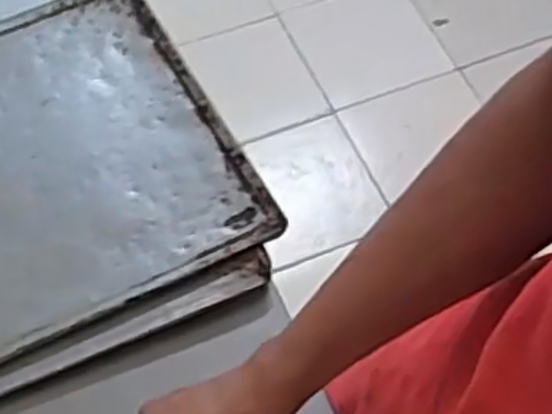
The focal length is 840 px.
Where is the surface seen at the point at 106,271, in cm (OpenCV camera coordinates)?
(-13.9, 5.3, 68.3)

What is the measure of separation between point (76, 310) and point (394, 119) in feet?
4.191

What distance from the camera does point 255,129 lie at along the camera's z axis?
179.5 cm

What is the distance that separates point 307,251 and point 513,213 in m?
1.180

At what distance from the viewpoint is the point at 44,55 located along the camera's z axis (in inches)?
31.61

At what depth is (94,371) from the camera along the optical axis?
644mm

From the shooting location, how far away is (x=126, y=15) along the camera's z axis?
828 millimetres

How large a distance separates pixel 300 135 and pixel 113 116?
3.487 feet

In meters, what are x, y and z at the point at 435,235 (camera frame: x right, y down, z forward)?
(0.085, 0.016, 0.468)

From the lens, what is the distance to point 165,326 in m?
0.663

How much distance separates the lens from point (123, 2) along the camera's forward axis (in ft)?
2.739

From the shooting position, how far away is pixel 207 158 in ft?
2.449

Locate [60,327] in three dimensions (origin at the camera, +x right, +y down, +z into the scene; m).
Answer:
(-0.171, 0.095, 0.651)

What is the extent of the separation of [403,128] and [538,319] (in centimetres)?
146.6

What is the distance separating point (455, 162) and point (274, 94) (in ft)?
4.635

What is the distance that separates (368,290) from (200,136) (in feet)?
1.067

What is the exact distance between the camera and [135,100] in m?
0.776

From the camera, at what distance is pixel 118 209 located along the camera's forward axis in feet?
2.352
